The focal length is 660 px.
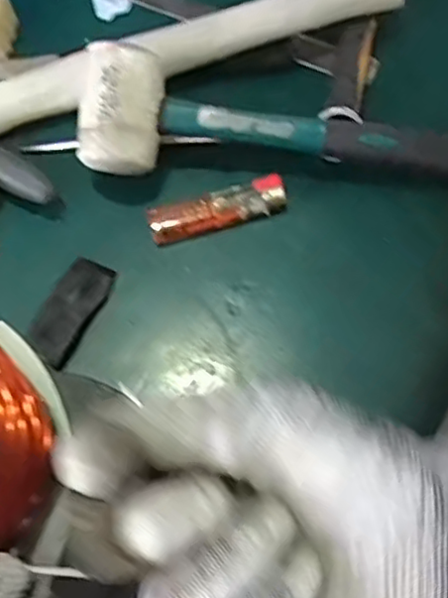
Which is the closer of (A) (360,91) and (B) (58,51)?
(A) (360,91)

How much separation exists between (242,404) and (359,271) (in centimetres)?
22.3

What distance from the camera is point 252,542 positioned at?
0.181 metres

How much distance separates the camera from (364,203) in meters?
0.405

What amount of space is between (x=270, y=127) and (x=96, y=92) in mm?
104

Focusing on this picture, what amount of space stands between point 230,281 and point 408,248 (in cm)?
11.1

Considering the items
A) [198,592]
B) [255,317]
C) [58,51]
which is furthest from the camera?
[58,51]

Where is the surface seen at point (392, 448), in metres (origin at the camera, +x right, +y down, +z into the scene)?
(0.051, 0.045, 0.194)

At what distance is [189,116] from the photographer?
1.328 ft

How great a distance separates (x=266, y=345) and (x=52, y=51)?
0.274 metres

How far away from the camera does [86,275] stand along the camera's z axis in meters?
0.403

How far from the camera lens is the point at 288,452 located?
0.616 ft

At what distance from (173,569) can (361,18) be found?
0.382 metres

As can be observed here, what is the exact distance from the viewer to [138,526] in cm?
17.8

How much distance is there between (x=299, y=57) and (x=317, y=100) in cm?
3.4

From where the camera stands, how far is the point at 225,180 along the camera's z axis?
0.431 meters

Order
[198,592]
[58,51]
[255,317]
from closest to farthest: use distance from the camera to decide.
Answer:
[198,592]
[255,317]
[58,51]

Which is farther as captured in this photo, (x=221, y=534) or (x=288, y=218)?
(x=288, y=218)

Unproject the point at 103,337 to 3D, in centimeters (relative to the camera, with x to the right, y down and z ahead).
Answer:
(-7.1, 2.3, 39.1)

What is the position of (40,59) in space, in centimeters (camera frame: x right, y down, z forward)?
(-12.7, -16.6, 47.0)

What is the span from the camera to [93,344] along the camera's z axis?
390 mm

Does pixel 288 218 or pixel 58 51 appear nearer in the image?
pixel 288 218

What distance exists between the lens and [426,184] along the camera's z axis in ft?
1.309
